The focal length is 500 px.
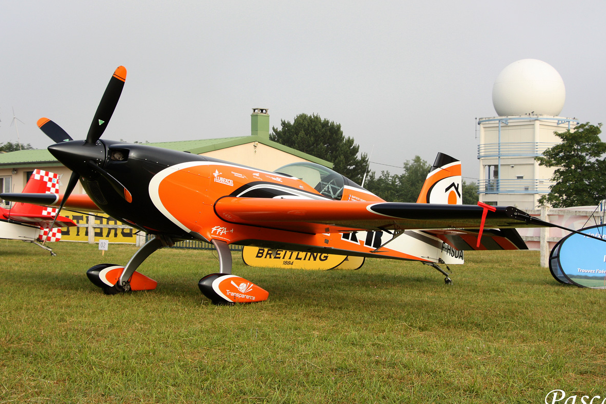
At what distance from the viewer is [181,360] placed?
420 cm

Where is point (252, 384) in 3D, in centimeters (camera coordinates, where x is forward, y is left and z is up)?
(368, 37, -134)

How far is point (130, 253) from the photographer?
15403 millimetres

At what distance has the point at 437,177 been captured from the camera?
10466 mm

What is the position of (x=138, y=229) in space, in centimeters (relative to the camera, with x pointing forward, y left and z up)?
(769, 253, -42)

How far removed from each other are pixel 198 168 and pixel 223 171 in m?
0.40

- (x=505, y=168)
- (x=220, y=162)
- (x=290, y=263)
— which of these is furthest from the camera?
(x=505, y=168)

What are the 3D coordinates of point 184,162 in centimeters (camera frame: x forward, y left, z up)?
(717, 171, 57)

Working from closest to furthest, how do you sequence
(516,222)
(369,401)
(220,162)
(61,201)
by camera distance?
1. (369,401)
2. (516,222)
3. (220,162)
4. (61,201)

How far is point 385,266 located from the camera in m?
13.6

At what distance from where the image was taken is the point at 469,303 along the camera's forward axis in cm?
771

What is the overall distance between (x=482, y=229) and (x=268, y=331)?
8.34ft

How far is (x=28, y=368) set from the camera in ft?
12.8

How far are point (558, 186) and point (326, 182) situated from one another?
24.6 m

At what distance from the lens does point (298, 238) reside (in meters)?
8.02

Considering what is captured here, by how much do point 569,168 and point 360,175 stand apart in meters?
27.8

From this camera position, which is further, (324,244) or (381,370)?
(324,244)

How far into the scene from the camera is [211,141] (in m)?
25.5

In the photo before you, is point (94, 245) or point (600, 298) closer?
point (600, 298)

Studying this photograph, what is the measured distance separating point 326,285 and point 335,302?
82.4 inches

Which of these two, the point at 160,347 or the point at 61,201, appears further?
the point at 61,201

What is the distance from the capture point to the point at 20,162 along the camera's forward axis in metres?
24.1

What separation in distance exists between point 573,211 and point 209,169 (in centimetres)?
1012
